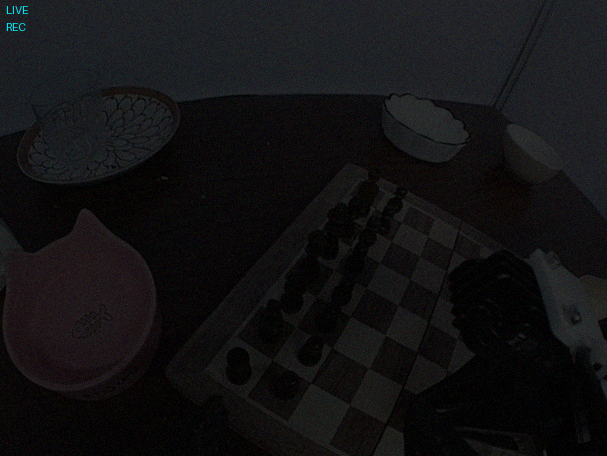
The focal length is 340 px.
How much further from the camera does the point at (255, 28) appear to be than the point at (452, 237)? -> That's about 0.124 m.
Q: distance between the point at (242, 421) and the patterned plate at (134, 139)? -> Around 0.342 m, point to point.
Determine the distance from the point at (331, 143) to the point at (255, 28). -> Estimated: 0.219 m.
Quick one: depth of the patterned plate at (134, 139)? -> Estimated at 0.372 m.
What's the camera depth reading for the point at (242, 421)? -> Roughly 0.182 m from the viewpoint.
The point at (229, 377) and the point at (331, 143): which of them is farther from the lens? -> The farther one is the point at (331, 143).
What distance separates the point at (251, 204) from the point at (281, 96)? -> ~0.259 m
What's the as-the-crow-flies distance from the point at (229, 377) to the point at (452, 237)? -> My estimate is 0.251 m.
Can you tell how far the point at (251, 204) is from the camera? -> Estimated at 0.341 m.
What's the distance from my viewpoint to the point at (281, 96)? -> Approximately 0.517 m.
